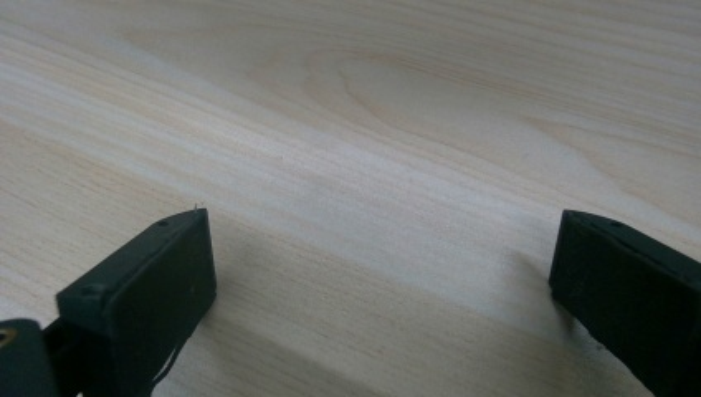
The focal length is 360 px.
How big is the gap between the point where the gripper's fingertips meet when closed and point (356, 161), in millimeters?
20

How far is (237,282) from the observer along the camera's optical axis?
3.90 inches

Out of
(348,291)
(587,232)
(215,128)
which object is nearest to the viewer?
(587,232)

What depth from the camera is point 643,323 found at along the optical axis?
0.06 metres

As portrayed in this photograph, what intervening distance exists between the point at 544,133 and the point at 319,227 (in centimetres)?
8.3

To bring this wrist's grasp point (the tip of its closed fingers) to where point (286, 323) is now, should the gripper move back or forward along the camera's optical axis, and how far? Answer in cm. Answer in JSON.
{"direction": "back", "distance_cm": 1.8}

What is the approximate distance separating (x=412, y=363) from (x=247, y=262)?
0.170 feet

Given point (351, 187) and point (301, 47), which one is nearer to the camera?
point (351, 187)

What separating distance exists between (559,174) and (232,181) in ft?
0.34

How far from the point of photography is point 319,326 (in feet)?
0.31

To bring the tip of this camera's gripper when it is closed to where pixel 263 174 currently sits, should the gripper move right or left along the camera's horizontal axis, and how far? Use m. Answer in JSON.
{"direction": "left", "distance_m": 0.036}

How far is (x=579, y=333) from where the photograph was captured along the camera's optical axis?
93mm

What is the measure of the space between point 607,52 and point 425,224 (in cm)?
10.8

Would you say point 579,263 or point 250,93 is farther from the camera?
point 250,93

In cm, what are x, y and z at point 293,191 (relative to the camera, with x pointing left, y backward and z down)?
(1.8, -11.2, -0.2)

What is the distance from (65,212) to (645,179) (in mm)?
182

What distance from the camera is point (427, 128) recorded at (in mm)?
123

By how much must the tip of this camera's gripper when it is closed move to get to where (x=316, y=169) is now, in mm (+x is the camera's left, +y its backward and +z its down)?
(19, -3, -16)

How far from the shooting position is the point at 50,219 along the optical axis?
0.353 feet

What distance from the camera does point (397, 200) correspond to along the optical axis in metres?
0.11

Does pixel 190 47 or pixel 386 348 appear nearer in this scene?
pixel 386 348

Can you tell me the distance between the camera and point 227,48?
0.14m

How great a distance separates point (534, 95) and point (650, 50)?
0.06 m

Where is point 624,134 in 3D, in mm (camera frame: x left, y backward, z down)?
(-94, -122, -22)

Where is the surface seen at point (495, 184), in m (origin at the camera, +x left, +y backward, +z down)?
(-0.046, -0.113, -0.004)

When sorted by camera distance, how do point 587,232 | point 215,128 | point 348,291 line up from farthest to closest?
point 215,128
point 348,291
point 587,232

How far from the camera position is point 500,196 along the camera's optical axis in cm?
11.1
